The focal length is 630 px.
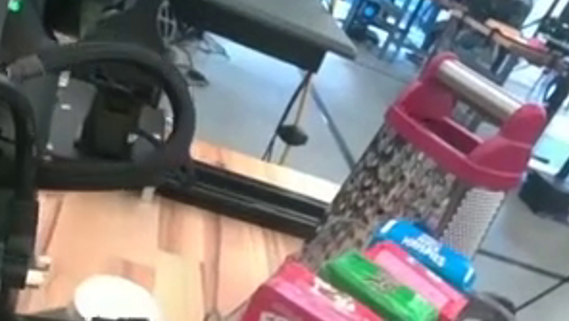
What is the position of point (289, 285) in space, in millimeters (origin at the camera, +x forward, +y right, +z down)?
(350, 2, 71)

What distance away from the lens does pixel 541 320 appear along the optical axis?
111.68 inches

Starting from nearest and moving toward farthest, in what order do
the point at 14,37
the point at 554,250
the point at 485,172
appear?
the point at 14,37, the point at 485,172, the point at 554,250

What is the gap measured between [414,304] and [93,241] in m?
0.28

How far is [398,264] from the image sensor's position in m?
0.43

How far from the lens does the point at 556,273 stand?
3396mm

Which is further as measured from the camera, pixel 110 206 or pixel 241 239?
pixel 241 239

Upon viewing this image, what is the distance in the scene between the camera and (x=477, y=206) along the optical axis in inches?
20.29

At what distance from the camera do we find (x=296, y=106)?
1.32 metres

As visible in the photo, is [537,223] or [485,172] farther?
[537,223]

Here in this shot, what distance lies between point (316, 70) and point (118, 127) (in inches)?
19.23

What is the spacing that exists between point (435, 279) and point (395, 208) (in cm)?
11.1

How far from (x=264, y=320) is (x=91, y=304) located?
4.09 inches

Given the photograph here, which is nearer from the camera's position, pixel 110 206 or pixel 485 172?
pixel 485 172

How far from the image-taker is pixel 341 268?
0.39 metres

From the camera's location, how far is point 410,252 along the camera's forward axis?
456 millimetres

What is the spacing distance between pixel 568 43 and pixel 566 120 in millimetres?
484

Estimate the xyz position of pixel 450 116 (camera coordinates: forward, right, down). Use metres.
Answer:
(0.551, 0.138, -0.035)

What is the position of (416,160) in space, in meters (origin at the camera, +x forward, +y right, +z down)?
(0.528, 0.106, 0.002)

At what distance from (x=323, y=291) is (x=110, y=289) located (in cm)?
12.3

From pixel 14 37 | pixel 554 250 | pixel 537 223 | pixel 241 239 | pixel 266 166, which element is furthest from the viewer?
pixel 537 223

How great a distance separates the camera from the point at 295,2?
118.6 centimetres

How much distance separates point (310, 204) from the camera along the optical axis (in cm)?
73.5
